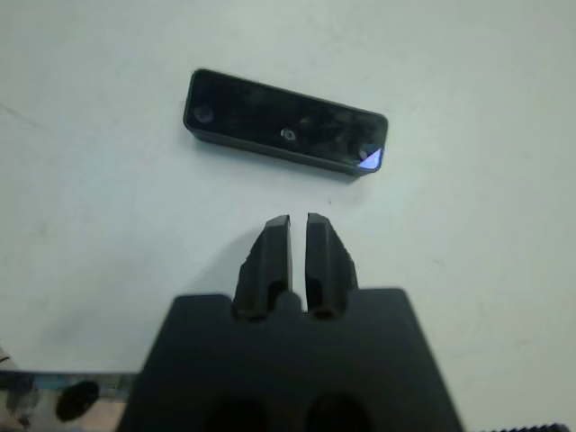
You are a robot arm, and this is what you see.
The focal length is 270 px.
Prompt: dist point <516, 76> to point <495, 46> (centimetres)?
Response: Point <495, 46> lies at a distance from point <516, 76> of about 2.1 cm.

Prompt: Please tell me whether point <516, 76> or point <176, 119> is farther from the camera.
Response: Depth comparison of point <516, 76> and point <176, 119>: the farther is point <516, 76>.

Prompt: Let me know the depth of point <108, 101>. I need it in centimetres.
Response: The range from the camera to point <108, 101> is 12.3 cm.

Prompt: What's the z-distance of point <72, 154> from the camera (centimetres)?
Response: In this image, the depth of point <72, 154> is roughly 12.1 cm.

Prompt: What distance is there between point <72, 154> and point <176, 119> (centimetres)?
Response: In the real scene, point <72, 154> and point <176, 119> are separated by 5.0 cm, point to point.

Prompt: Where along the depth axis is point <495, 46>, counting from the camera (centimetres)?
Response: From the viewpoint of this photo, point <495, 46> is 14.6 cm away.

